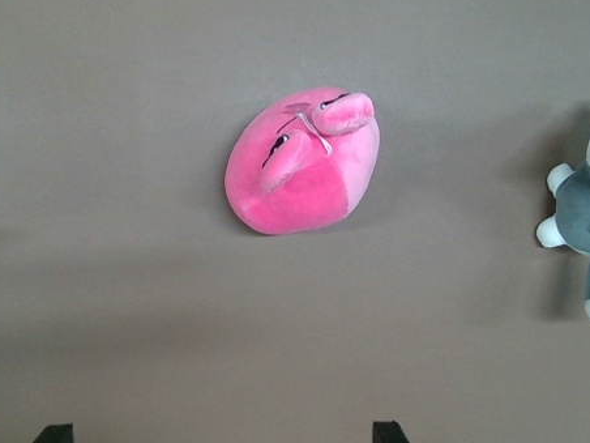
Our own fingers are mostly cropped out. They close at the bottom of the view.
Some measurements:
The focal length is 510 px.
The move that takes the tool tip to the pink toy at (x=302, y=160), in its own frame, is 6 cm right, 11 cm up and 35 cm forward.
